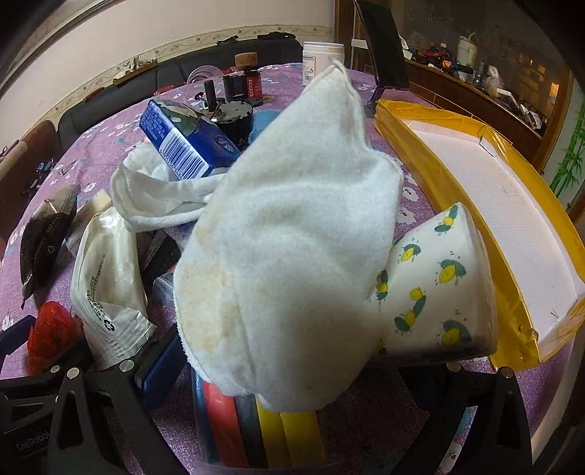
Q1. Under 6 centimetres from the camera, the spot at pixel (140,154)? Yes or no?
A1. No

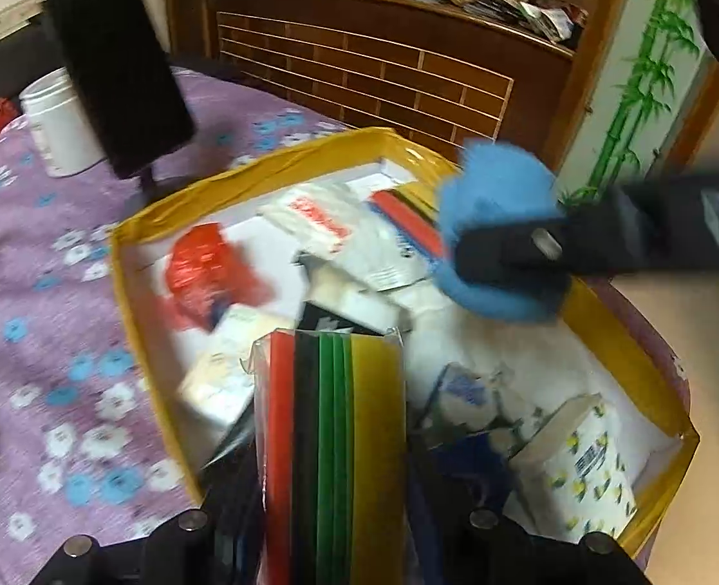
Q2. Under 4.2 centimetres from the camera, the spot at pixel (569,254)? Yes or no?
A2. No

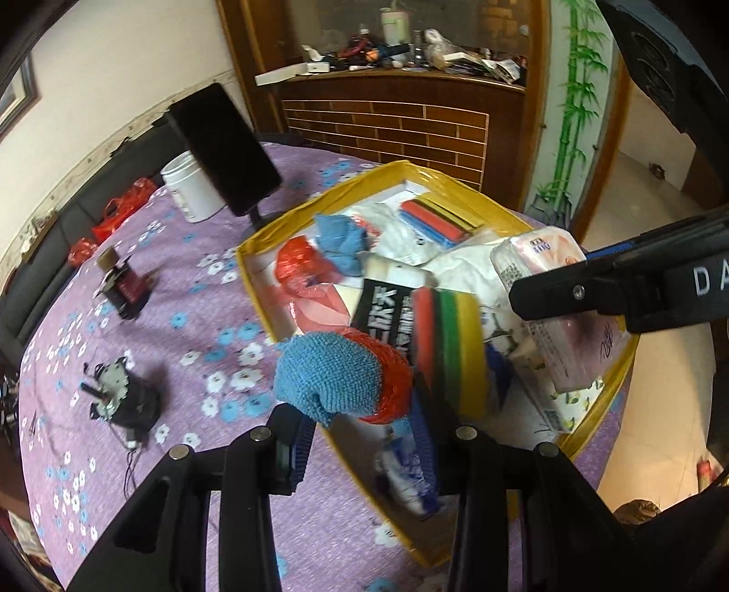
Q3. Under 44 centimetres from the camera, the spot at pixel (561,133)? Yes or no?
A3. No

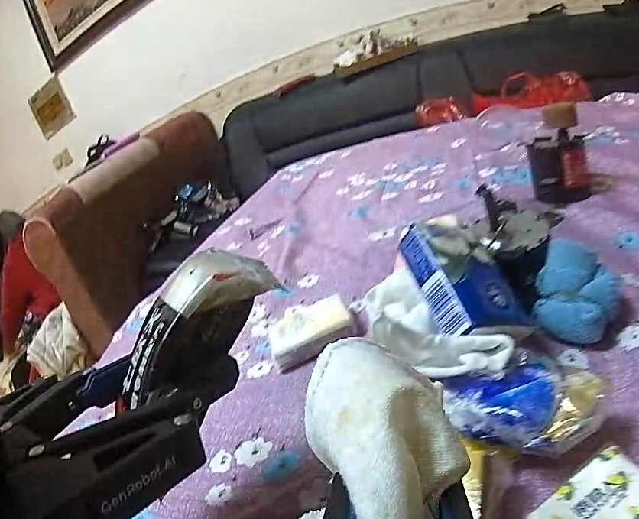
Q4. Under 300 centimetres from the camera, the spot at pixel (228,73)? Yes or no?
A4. Yes

